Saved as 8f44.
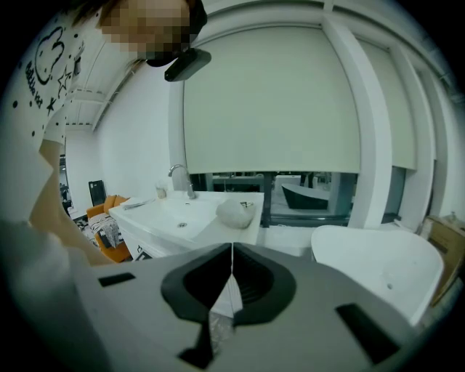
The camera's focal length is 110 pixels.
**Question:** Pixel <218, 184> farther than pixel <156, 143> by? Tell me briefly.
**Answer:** Just about 28.5 inches.

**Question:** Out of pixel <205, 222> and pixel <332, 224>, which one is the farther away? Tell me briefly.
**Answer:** That's pixel <332, 224>.

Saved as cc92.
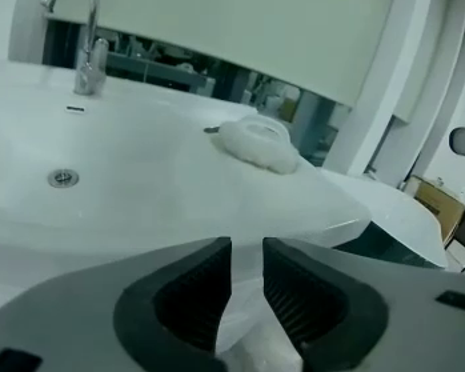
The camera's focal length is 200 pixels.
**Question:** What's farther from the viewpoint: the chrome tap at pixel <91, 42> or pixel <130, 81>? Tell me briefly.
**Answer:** Pixel <130, 81> is deeper.

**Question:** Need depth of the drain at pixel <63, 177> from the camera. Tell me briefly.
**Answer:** Estimated at 14.1 inches.

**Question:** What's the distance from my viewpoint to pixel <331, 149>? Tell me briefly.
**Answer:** It's about 48.6 inches away.

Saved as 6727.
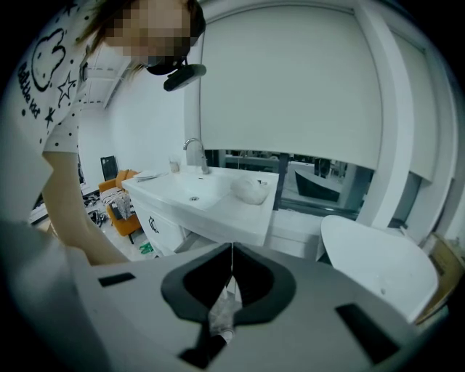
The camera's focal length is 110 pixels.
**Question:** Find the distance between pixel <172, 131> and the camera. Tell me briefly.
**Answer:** It's 33.9 inches away.

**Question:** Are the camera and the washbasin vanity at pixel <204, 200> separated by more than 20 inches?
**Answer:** yes

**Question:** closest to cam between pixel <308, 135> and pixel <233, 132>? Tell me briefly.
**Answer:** The nearer one is pixel <308, 135>.

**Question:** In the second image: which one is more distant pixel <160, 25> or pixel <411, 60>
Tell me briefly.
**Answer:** pixel <411, 60>

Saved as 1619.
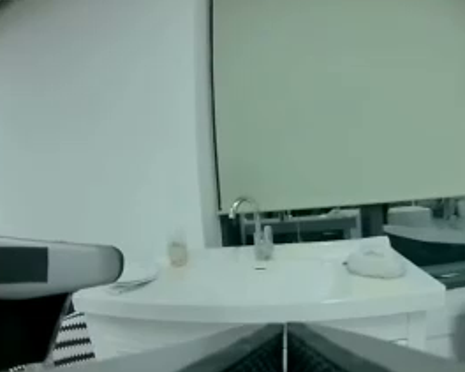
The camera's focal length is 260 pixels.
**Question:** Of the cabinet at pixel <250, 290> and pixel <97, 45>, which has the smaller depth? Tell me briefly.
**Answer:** the cabinet at pixel <250, 290>

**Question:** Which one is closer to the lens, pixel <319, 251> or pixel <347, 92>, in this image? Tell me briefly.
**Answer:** Pixel <319, 251> is in front.

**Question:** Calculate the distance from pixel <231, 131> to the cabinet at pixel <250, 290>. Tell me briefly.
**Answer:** It comes to 29.8 inches.

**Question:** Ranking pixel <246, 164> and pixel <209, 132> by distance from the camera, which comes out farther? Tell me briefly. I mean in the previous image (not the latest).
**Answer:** Pixel <246, 164>, it's more distant.

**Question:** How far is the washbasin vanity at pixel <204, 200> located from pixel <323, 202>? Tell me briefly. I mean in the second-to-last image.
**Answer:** ~48.5 inches

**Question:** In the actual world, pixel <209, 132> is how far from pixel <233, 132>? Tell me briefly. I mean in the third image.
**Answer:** That's roughly 9.9 inches.

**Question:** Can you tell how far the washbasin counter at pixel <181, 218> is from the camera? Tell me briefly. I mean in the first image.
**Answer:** Roughly 29.0 inches from the viewpoint.

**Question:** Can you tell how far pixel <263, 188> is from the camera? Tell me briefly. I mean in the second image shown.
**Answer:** Maybe 12.5 inches.

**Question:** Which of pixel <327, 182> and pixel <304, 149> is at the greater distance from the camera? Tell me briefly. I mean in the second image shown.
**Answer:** That's pixel <304, 149>.

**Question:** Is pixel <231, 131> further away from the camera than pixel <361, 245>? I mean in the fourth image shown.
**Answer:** yes

